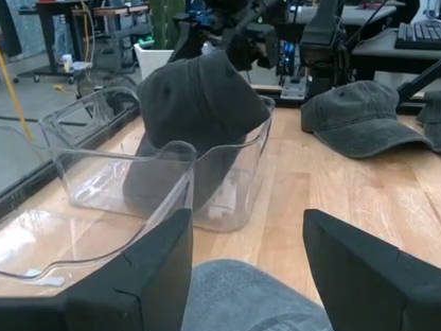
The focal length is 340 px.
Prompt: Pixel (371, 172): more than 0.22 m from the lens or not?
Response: yes

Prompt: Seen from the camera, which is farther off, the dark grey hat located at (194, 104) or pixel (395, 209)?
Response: Pixel (395, 209) sits farther back.

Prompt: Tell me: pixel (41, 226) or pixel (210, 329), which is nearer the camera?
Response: I'd say pixel (210, 329).

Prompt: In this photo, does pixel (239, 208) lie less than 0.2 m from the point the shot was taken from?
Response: no

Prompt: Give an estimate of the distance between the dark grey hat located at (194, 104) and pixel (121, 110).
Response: I'd say 0.434 m.

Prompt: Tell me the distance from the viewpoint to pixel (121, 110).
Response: Around 0.721 m.

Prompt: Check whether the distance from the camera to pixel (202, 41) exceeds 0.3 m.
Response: yes

